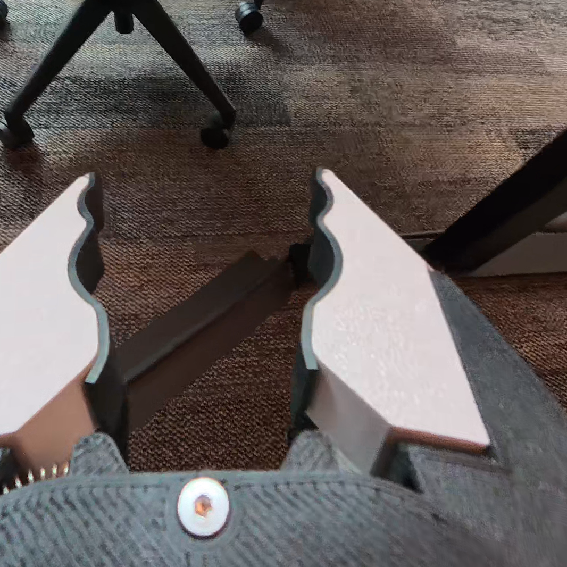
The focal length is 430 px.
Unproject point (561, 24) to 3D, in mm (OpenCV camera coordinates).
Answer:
(785, -758, 1271)

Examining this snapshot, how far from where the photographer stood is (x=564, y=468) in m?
0.070

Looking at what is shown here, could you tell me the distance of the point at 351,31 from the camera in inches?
41.62

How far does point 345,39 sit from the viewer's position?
104.0 cm

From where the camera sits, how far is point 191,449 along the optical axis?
62.7 cm

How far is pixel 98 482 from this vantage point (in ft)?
0.180

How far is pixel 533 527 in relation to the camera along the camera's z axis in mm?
64

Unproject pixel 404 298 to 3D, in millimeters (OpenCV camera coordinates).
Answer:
(22, 1, 91)

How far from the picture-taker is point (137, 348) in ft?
2.129

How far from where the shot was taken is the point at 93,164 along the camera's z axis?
739mm

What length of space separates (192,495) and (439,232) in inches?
34.59

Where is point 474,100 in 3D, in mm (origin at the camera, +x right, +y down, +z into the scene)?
(444, -448, 1051)

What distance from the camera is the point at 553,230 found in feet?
3.076
